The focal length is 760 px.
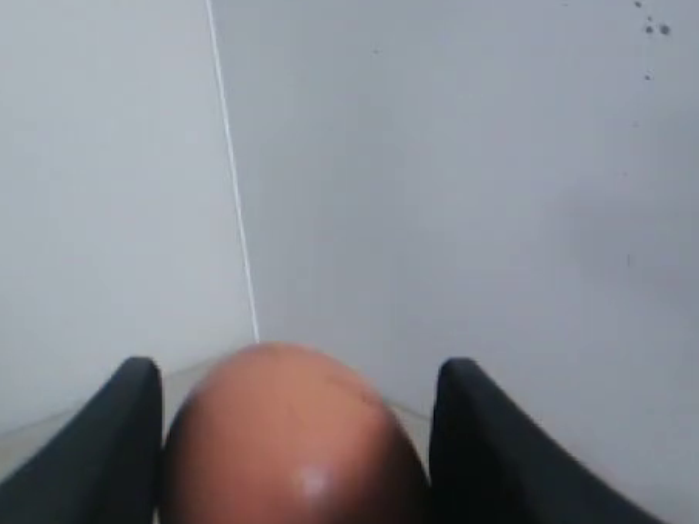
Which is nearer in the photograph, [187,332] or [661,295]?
[661,295]

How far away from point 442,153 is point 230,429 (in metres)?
0.51

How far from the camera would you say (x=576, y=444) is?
0.58 metres

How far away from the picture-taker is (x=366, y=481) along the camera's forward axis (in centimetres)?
10.4

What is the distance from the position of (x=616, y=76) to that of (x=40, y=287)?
572 millimetres

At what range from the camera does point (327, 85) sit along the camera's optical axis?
2.255 ft

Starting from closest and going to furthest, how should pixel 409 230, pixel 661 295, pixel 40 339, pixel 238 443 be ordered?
pixel 238 443, pixel 661 295, pixel 409 230, pixel 40 339

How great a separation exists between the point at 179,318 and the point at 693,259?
1.847ft

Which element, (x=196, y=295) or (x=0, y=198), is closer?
(x=0, y=198)

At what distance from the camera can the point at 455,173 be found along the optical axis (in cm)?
59.2

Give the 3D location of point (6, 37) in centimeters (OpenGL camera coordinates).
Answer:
(-32.1, 21.0, -68.9)

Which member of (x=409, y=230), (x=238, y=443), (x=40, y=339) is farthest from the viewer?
(x=40, y=339)

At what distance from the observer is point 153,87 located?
786mm

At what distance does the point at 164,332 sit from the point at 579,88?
21.36 inches

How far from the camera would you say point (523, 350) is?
23.28 inches

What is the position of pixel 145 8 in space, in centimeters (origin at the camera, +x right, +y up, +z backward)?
(-21.0, 26.2, -76.4)

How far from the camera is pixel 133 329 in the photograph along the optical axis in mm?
827

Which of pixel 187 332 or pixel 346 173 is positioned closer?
pixel 346 173

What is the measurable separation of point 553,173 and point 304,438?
449 millimetres

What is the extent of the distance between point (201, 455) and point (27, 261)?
0.70 m

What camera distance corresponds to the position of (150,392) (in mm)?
106

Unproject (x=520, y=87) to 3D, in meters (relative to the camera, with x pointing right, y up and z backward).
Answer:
(0.116, 0.119, -0.520)

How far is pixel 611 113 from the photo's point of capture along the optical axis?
0.47m
